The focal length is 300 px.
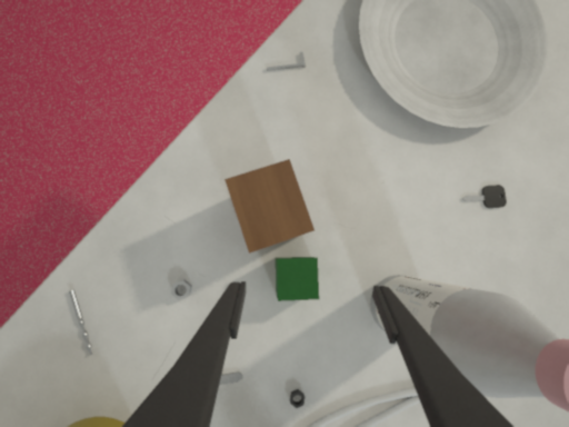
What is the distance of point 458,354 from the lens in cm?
17.1

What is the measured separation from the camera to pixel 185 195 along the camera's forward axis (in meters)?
0.300

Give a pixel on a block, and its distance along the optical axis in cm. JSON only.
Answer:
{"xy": [297, 278], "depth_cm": 26.4}

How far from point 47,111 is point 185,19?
0.639m

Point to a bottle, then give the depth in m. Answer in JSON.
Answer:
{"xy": [488, 338], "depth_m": 0.160}

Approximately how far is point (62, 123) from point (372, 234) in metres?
1.293

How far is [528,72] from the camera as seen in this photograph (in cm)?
32.8

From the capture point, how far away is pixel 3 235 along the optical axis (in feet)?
3.546

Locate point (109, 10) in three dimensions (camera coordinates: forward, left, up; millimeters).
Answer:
(1206, 695, 806)

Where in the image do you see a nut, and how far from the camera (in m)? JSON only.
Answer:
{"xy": [177, 294], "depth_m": 0.283}

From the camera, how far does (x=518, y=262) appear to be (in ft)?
1.044

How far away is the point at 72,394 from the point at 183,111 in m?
1.086

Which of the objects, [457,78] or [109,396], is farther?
[457,78]

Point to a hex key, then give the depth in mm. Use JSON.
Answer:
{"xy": [289, 66], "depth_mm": 320}

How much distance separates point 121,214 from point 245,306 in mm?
149

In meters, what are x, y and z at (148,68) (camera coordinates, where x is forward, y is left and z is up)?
(1.191, 0.534, 0.569)

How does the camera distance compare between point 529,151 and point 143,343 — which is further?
point 529,151

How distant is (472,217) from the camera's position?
0.320 metres

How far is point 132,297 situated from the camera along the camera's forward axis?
285mm

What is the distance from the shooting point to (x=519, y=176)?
33.0cm

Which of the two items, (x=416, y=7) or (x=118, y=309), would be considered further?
(x=416, y=7)
